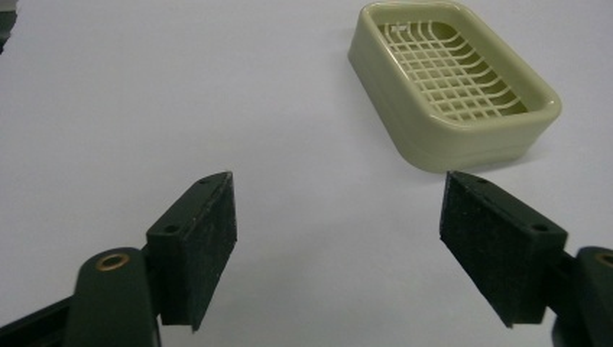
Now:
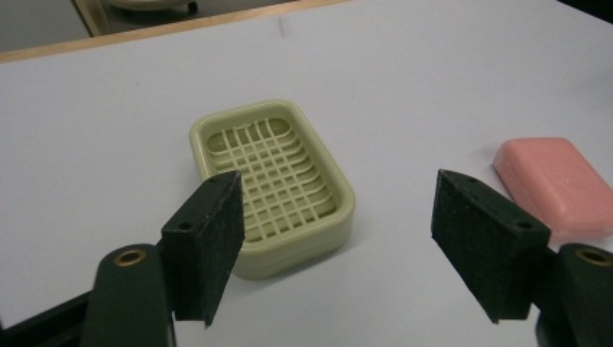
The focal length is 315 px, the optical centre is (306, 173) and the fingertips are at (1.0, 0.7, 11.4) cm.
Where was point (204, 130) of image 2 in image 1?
[373, 17]
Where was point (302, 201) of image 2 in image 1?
[483, 103]
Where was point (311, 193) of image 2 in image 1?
[492, 96]
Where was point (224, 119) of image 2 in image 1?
[392, 10]
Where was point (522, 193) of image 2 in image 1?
out of view
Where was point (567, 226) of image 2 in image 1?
out of view
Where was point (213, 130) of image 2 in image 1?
[379, 20]
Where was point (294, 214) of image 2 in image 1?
[477, 111]
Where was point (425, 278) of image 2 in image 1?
out of view
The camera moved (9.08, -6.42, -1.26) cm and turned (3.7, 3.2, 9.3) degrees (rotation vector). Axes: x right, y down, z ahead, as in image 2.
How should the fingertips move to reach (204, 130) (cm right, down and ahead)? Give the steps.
In image 1: (373, 17)
Lens distortion: small
Without the rotation = (373, 17) rotated by (-3.7, -3.2, -9.3) degrees = (330, 36)
Disparity in x = 330 − 204 = 126 px
Pixels from centre = 330 − 306 = 24 px
Depth = (focal length × move right − pixels from centre × move ahead) / disparity = (315 × 9.08 − 24 × (-1.26)) / 126 = (2860.2 − (-30.24)) / 126 = 2890.44 / 126 = 22.9 cm
Right of the camera = (x − centre x) × depth / focal length = (204 − 306) × 22.9 / 315 = -7.4 cm
Down from the camera = (y − centre y) × depth / focal length = (130 − 173) × 22.9 / 315 = -3.1 cm
Offset = (right, down, depth) − fingertips = (-7.4, -3.1, 22.9) − (1.0, 0.7, 11.4) = (-8.4, -3.8, 11.5) cm
Would closing now pinch that exact spot? no
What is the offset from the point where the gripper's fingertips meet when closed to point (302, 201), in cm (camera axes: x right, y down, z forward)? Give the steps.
In image 1: (483, 103)
Lens distortion: small
Without the rotation = (483, 103) rotated by (-3.7, -3.2, -9.3) degrees = (447, 101)
Disparity in x = 447 − 302 = 145 px
Pixels from centre = 447 − 306 = 141 px
Depth = (focal length × move right − pixels from centre × move ahead) / disparity = (315 × 9.08 − 141 × (-1.26)) / 145 = (2860.2 − (-177.66)) / 145 = 3037.86 / 145 = 21.0 cm
Right of the camera = (x − centre x) × depth / focal length = (302 − 306) × 21.0 / 315 = -0.3 cm
Down from the camera = (y − centre y) × depth / focal length = (201 − 173) × 21.0 / 315 = 1.9 cm
Offset = (right, down, depth) − fingertips = (-0.3, 1.9, 21.0) − (1.0, 0.7, 11.4) = (-1.3, 1.2, 9.6) cm
Would closing now pinch that exact spot? no
